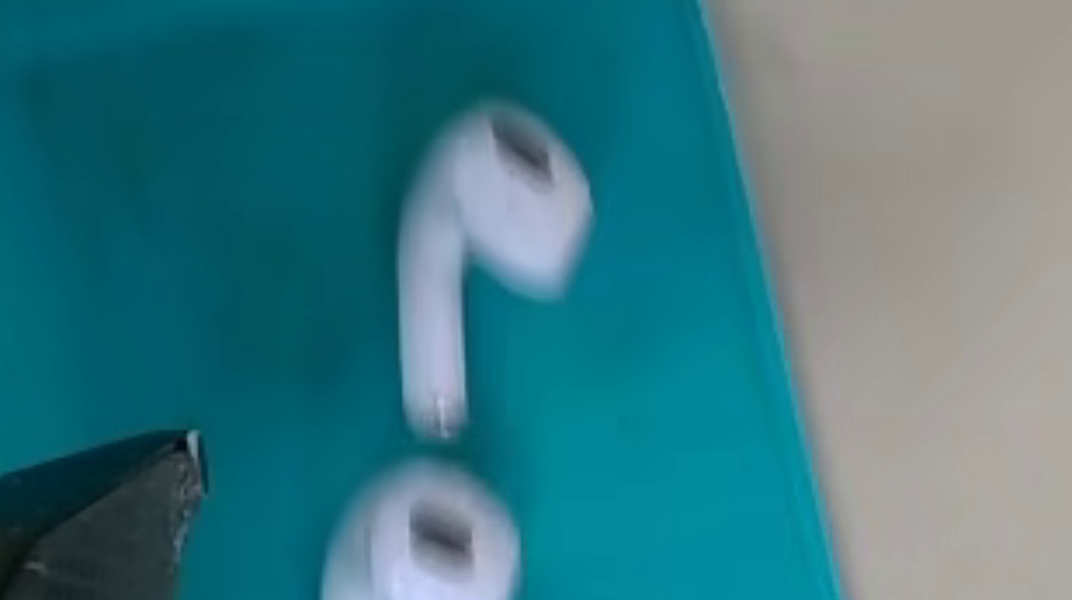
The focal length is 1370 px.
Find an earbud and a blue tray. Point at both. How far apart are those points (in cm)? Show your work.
Earbud: at (497, 195), depth ~ 16.1 cm
Blue tray: at (143, 223), depth ~ 17.6 cm
Gap across the image ~ 4.7 cm
Depth gap = 17.6 - 16.1 = 1.5 cm
Straight-line distance = sqrt(gap across the image**2 + depth gap**2) = sqrt(4.7**2 + 1.5**2) = 4.9 cm
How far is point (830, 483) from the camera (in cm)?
18.3
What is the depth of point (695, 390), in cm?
17.8
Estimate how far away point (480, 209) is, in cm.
16.3
